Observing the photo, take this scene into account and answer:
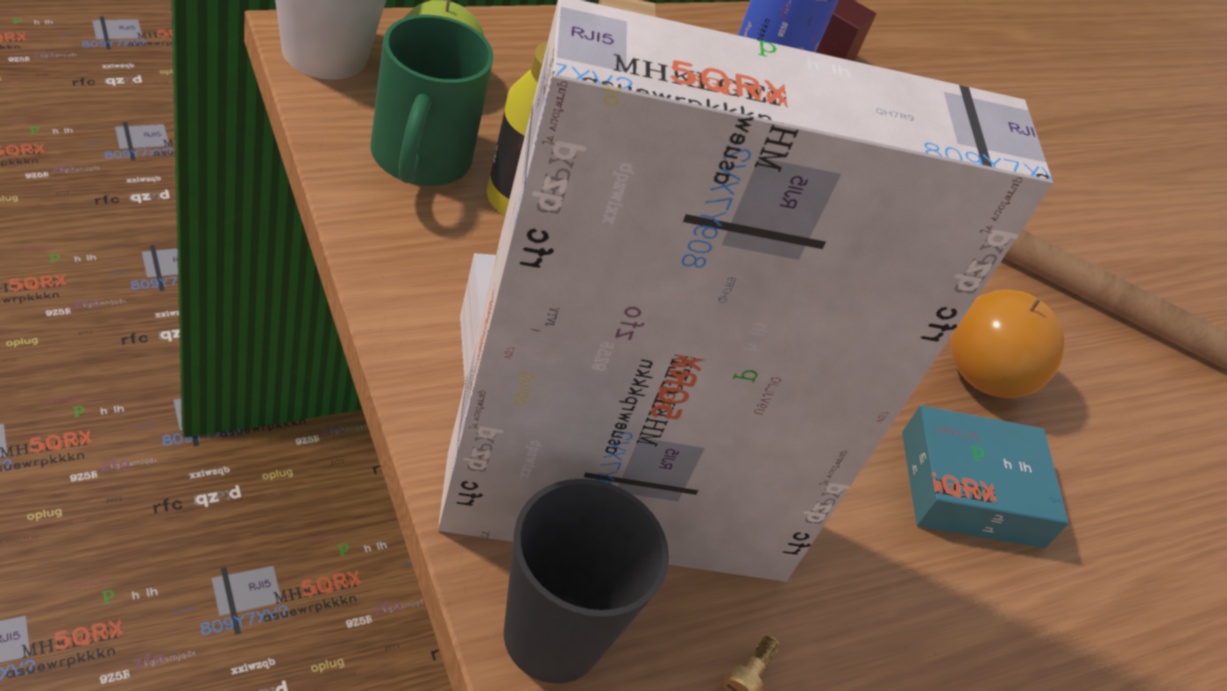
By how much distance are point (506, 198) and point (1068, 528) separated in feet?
1.359

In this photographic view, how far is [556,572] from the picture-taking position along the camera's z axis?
0.629 meters

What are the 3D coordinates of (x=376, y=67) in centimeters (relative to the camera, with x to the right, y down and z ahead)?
(-17.2, -20.2, 89.6)

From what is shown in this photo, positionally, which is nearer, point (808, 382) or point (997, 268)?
point (808, 382)

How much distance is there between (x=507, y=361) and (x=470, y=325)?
0.558 feet

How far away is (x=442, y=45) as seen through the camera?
0.822m

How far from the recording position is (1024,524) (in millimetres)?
730

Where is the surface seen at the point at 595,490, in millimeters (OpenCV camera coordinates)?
(-9, 69, 590)

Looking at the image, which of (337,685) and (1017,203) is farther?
(337,685)

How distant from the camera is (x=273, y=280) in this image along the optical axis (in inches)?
59.77

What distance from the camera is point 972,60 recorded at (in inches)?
43.62

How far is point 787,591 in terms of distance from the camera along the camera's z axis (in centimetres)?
68.3

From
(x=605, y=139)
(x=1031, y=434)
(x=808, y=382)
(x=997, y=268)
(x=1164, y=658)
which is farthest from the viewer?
(x=997, y=268)

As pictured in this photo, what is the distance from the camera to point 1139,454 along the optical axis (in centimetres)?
82.3

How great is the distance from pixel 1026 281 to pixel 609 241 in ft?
1.712

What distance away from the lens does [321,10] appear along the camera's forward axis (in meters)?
0.820

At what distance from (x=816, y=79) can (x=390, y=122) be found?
393 millimetres
